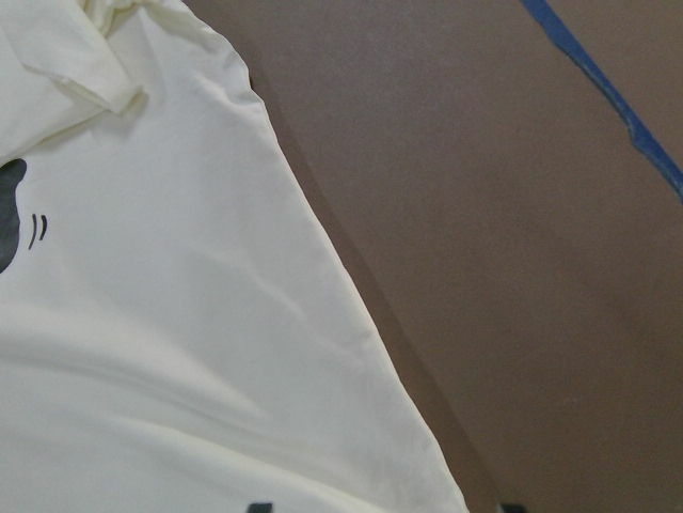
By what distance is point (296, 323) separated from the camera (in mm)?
244

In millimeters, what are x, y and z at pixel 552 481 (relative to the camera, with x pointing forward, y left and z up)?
(205, -87, -94)

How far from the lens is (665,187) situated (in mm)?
220

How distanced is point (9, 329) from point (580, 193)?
311 mm

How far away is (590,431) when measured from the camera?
0.206 metres

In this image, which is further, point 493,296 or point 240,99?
point 240,99

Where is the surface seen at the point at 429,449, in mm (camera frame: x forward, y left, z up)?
(212, -37, -83)

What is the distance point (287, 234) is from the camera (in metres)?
0.256

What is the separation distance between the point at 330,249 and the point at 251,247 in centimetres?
4.4

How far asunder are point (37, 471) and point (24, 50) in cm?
25.9

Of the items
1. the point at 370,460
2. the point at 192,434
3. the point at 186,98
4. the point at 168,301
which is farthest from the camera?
the point at 186,98

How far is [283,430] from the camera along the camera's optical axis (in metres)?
0.234

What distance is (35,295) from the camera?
0.281 meters

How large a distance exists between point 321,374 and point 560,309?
113mm

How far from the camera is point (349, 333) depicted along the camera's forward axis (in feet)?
0.765

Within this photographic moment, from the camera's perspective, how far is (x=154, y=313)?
0.264m

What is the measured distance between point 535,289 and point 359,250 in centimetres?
8.4

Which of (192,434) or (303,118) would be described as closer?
(192,434)

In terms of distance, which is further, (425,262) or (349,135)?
(349,135)

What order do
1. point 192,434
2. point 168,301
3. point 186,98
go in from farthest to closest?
point 186,98
point 168,301
point 192,434

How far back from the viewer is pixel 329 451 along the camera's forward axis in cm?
22.6

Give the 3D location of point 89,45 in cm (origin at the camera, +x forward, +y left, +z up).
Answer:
(29.8, 15.4, 12.7)
